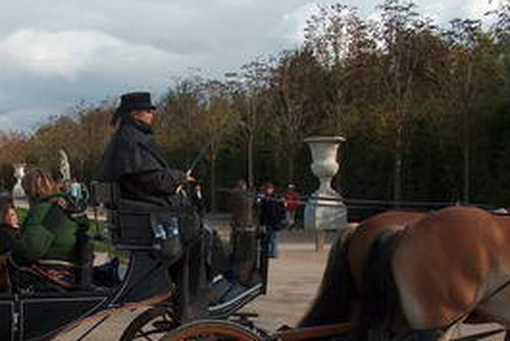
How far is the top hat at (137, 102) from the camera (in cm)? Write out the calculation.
Opposite edges: (117, 106), (156, 104)
Real span ≈ 24.8 cm
Apparent span = √((156 - 117)² + (106 - 104)²) = 39 px
Focal length ≈ 1230 px
Depth = focal length × real span / apparent span = 1230 × 24.8 / 39 = 782.2 cm
